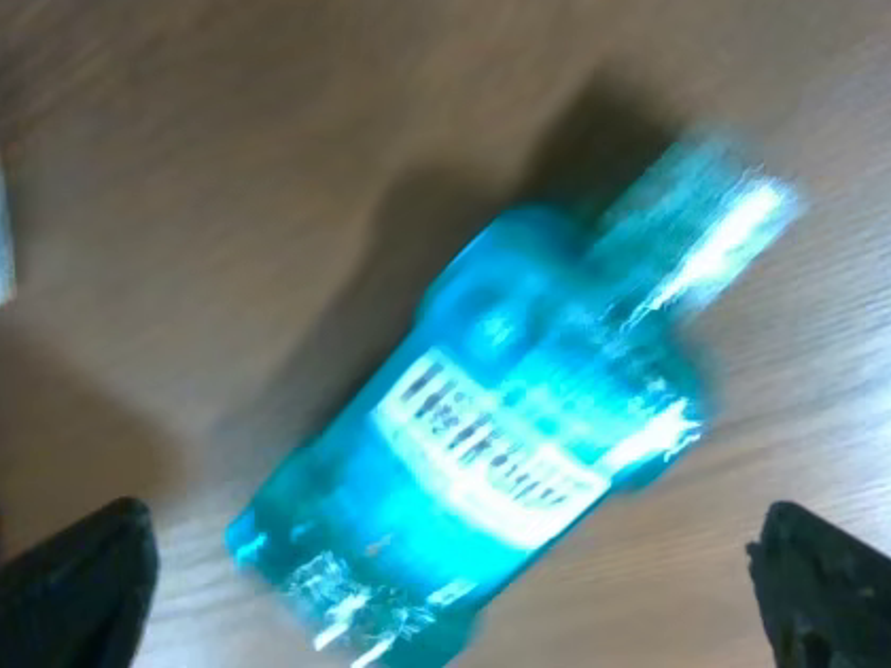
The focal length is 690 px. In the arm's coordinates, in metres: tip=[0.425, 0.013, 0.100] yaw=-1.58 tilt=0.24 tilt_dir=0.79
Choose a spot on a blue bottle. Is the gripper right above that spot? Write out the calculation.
Blue bottle: at (527, 412)
Where the gripper would land: (506, 354)
Error right in the picture: about 0.005 m
Error up in the picture: about -0.014 m
Picture right, in the arm's axes = (cos(yaw), sin(yaw)) = (cos(-1.58), sin(-1.58)) = (-0.009, -1.000)
Picture up, in the arm's axes = (-sin(yaw), cos(yaw)) = (1.000, -0.009)
Move = error right * picture right + error up * picture up = 0.005 * (-0.009, -1.000) + (-0.014) * (1.000, -0.009) = (-0.014, -0.005) m
Goal = tip + move = (0.425, 0.013) + (-0.014, -0.005) = (0.411, 0.008) m
Distance to move = sqrt((-0.014)^2 + (-0.005)^2) = 0.015 m
Lined up (within 0.02 m)? 0.015 < 0.02, so yes
